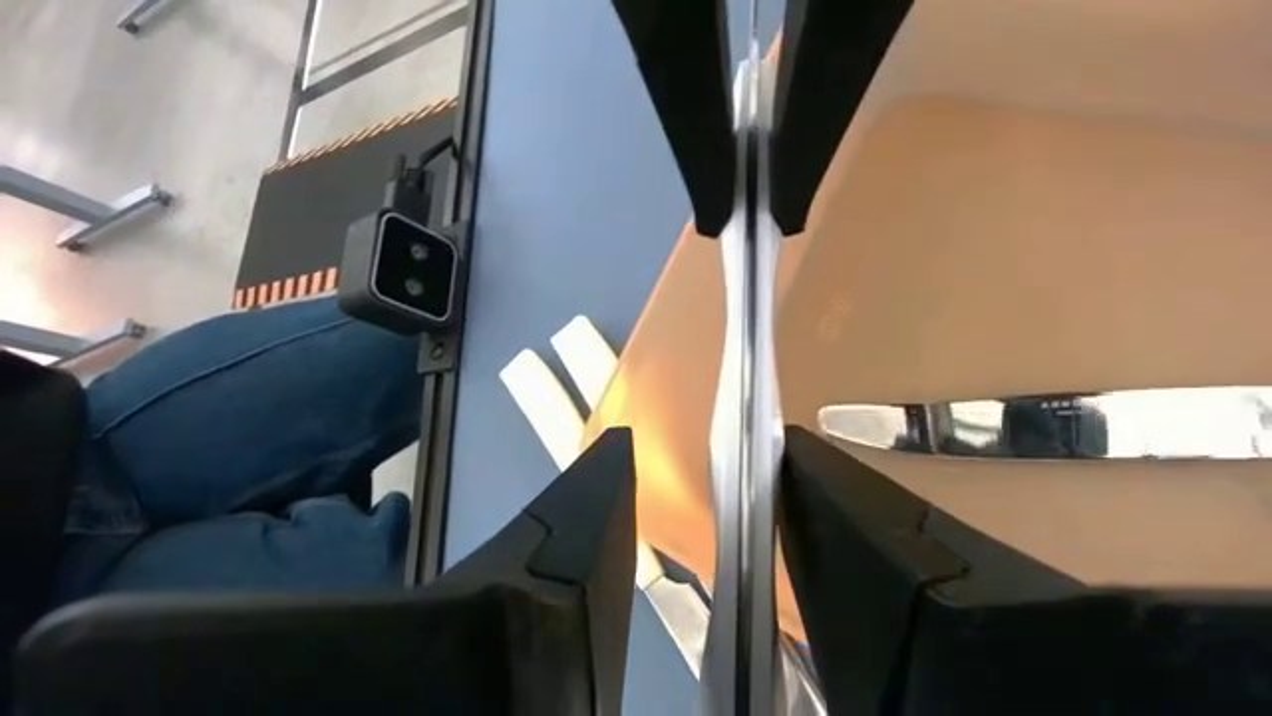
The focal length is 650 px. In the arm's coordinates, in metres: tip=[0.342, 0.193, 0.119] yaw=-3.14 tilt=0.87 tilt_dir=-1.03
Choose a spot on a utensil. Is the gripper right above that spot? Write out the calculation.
Utensil: at (746, 358)
Spot straight below the gripper: (860, 526)
Offset right in the image ≈ 0.016 m, ignoring height (the point only appears left of the landing spot because of the viewpoint)
Offset up in the image ≈ 0.011 m
Image right, in the arm's axes = (cos(yaw), sin(yaw)) = (cos(-3.14), sin(-3.14)) = (-1.000, -0.002)
Image up, in the arm's axes = (-sin(yaw), cos(yaw)) = (0.002, -1.000)
Move = offset right × image right + offset up × image up = 0.016 × (-1.000, -0.002) + 0.011 × (0.002, -1.000) = (-0.016, -0.011) m
New position = tip + move = (0.342, 0.193) + (-0.016, -0.011) = (0.326, 0.182) m
Length of the move = √((-0.016)² + (-0.011)²) = 0.019 m
Lined up (within 0.02 m)? 0.019 < 0.02, so yes
